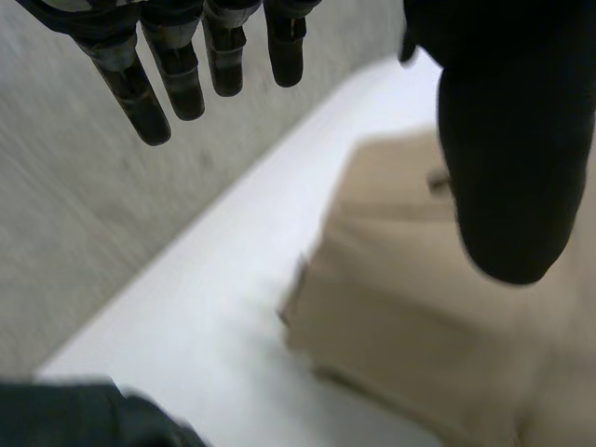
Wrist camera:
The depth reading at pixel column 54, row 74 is 0.52 metres.
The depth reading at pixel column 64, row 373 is 0.47 metres.
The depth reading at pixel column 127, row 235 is 0.60 metres.
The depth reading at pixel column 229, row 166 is 0.70 metres.
